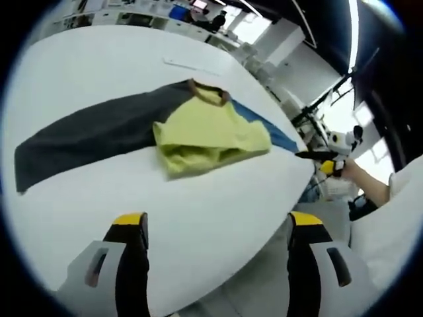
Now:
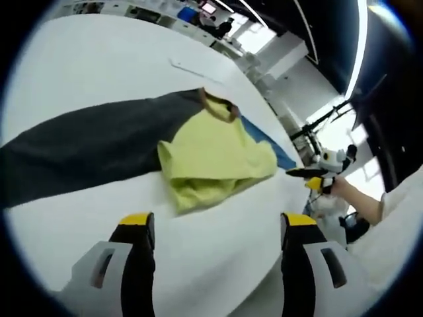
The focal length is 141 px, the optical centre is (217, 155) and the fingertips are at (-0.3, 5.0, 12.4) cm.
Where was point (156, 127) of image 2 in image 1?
[151, 113]
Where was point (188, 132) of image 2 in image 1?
[180, 114]
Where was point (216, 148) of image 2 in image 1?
[206, 126]
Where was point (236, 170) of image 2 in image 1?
[222, 140]
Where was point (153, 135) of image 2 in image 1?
[149, 119]
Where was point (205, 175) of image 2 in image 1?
[191, 143]
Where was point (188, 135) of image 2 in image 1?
[180, 117]
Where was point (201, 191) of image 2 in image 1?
[188, 157]
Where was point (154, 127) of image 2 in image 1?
[149, 113]
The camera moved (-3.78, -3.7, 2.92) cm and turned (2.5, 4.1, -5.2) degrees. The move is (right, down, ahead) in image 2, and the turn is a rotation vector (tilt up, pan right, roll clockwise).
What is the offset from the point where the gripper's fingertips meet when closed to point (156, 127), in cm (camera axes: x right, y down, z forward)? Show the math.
Same point in image 1: (151, 113)
Lens distortion: too large to triangulate
Depth ≈ 19.6 cm
Right of the camera ≈ -9.2 cm
Down from the camera ≈ -4.2 cm
Offset = (right, down, depth) - fingertips = (-9.2, -4.2, 19.6) - (-0.3, 5.0, 12.4) = (-8.9, -9.2, 7.2) cm
Would the fingertips close on that exact spot? no
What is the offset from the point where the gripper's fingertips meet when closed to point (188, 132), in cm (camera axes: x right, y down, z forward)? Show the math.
Same point in image 1: (180, 114)
Lens distortion: too large to triangulate
Depth ≈ 24.1 cm
Right of the camera = (x - centre x) × depth / focal length = (188 - 217) × 24.1 / 141 = -5.0 cm
Down from the camera = (y - centre y) × depth / focal length = (132 - 155) × 24.1 / 141 = -3.9 cm
Offset = (right, down, depth) - fingertips = (-5.0, -3.9, 24.1) - (-0.3, 5.0, 12.4) = (-4.7, -8.9, 11.7) cm
Would the fingertips close on that exact spot? no
